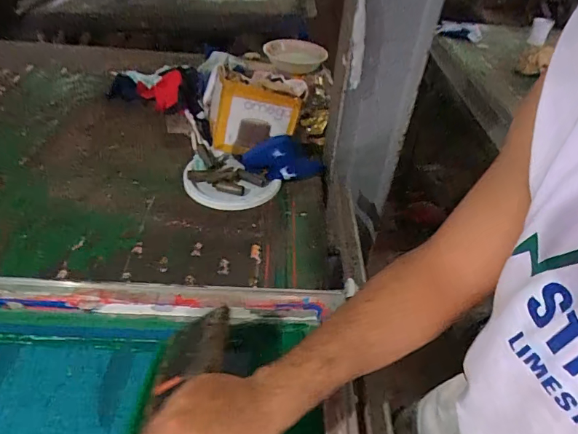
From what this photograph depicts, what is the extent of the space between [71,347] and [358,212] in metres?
0.655

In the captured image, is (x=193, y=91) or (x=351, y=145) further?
(x=193, y=91)

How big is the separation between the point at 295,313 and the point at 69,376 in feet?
1.008

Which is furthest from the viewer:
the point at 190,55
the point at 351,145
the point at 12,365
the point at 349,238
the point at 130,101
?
the point at 190,55

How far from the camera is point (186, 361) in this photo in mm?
491

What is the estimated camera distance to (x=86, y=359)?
1.795 feet

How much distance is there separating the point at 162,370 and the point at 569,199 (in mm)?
462

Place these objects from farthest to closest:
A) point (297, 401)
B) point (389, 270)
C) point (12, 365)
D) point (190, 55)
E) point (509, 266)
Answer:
1. point (190, 55)
2. point (12, 365)
3. point (389, 270)
4. point (297, 401)
5. point (509, 266)

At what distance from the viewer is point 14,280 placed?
59.5cm

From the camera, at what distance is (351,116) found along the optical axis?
799 millimetres

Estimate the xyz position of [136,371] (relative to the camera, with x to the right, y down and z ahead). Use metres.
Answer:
(-0.200, 0.202, 0.538)

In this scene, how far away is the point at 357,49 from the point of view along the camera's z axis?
688 mm

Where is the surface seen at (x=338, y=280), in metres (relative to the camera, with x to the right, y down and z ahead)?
(0.086, 0.112, 0.721)

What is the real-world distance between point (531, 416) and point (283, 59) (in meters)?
1.111

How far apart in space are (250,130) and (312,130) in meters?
0.205

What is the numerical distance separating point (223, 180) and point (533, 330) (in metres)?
0.631

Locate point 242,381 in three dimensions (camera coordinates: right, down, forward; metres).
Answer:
(-0.047, 0.164, 0.410)

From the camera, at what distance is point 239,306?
0.596 metres

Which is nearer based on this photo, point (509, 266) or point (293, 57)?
point (509, 266)

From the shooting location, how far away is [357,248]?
759mm

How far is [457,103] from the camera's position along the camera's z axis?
1.674 m

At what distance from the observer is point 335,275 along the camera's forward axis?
28.55 inches
